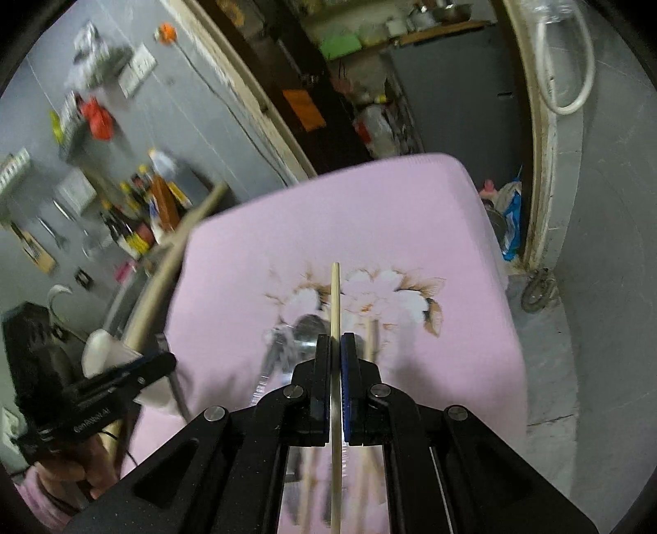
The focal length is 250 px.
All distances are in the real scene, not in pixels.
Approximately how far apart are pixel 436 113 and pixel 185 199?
0.92m

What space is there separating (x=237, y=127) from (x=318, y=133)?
33.61 inches

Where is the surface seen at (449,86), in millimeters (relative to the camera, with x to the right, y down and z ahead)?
(420, -677, 627)

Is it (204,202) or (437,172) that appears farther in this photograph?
(204,202)

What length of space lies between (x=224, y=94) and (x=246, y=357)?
622 mm

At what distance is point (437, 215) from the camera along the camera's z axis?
0.25m

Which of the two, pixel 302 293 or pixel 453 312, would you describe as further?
pixel 302 293

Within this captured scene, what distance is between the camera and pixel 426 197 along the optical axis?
0.27m

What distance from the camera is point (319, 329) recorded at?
228 millimetres

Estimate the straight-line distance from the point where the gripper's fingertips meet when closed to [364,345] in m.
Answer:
0.09

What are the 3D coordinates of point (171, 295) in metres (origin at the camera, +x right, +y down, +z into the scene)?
(-0.387, 0.044, 0.528)

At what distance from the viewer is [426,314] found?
0.657 feet

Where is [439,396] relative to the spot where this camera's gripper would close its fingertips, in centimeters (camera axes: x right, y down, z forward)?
(7.8, 5.0, 2.7)

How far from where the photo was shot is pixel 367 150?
1.41 m

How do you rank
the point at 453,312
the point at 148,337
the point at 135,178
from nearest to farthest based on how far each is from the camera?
the point at 453,312 → the point at 148,337 → the point at 135,178

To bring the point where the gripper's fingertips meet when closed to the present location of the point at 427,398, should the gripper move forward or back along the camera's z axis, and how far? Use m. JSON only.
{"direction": "forward", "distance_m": 0.031}

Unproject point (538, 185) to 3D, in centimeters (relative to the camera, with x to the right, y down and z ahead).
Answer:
(63.5, -28.0, 53.4)

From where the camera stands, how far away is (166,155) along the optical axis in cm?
57.3

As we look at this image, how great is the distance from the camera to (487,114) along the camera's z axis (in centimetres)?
67.7

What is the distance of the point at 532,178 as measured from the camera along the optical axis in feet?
1.83

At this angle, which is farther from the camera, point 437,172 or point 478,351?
point 437,172

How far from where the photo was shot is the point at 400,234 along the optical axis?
264 millimetres

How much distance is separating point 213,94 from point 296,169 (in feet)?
1.08

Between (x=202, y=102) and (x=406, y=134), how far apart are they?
1.27 meters

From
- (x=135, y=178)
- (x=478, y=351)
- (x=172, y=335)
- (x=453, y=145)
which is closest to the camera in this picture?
(x=478, y=351)

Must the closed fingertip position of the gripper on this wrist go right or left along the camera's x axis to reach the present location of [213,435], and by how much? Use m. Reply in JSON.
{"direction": "left", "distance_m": 0.034}
